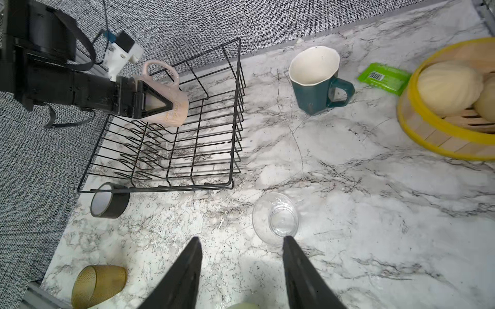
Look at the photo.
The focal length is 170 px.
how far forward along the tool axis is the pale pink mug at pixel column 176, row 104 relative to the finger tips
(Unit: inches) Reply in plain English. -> Moving straight along its axis, the tool tip reaches the level of the pale pink mug at pixel column 176, row 104 after 12.4 inches.
